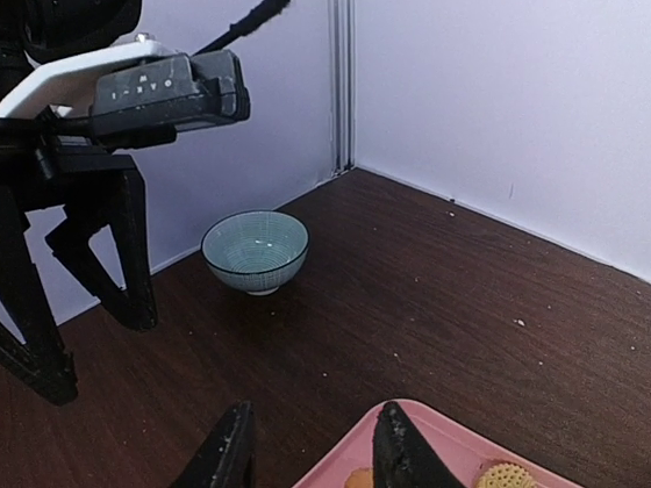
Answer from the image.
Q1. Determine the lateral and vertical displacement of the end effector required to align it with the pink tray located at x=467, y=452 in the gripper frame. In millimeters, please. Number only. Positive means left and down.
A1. [-120, +180]

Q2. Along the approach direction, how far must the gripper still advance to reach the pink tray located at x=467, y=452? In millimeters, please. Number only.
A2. 86

